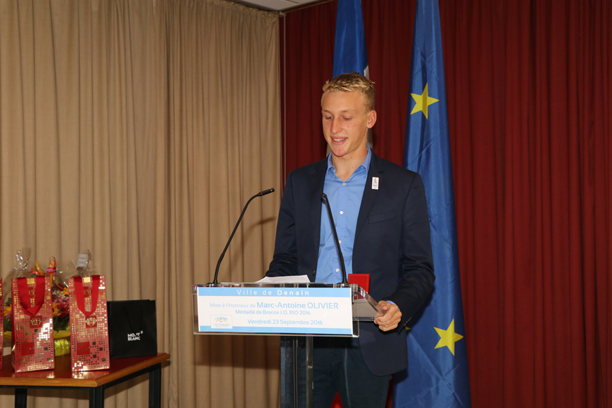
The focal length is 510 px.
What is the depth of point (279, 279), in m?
1.316
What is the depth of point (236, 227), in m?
1.510
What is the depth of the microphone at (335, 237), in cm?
128.4
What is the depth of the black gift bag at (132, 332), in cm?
244.5
